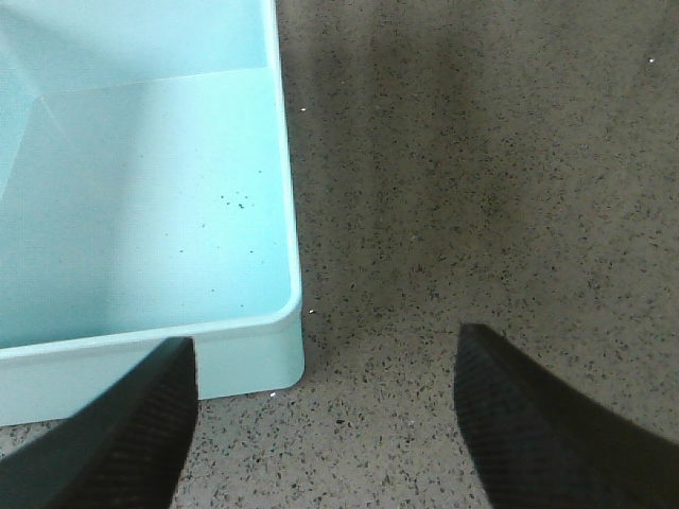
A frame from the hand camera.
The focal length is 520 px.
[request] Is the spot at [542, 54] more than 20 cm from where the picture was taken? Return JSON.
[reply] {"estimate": true}
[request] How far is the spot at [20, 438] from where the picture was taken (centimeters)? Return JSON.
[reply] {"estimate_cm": 29.1}
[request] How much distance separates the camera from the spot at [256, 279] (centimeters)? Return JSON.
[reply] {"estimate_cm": 33.9}
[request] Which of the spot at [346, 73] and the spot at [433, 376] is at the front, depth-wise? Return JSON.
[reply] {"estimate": "spot at [433, 376]"}
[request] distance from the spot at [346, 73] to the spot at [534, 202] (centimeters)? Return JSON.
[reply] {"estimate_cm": 20.2}
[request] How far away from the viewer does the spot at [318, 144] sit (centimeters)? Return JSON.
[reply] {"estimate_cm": 41.4}
